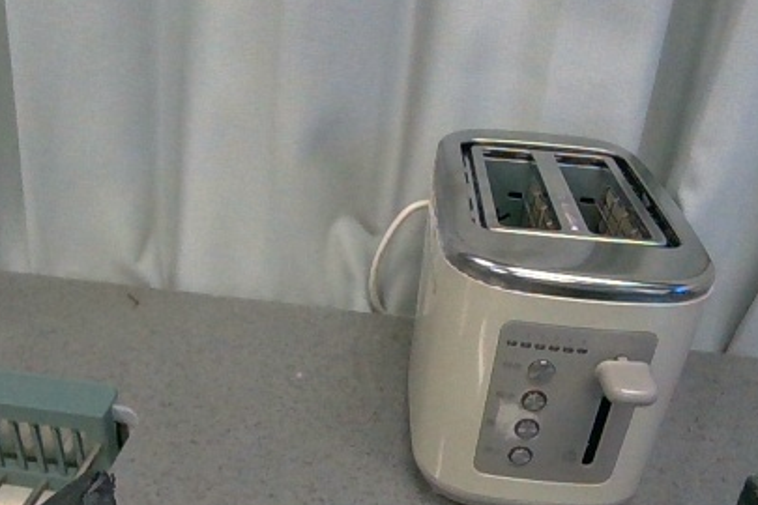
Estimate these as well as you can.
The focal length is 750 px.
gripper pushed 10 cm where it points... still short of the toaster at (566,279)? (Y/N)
Y
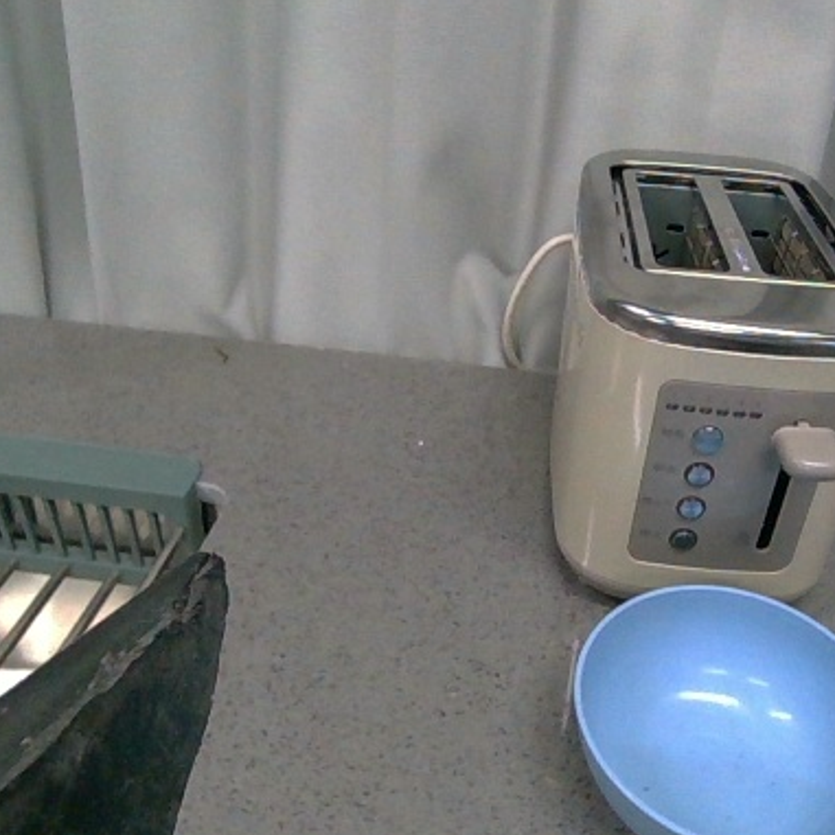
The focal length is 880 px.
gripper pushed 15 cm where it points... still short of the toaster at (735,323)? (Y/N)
Y
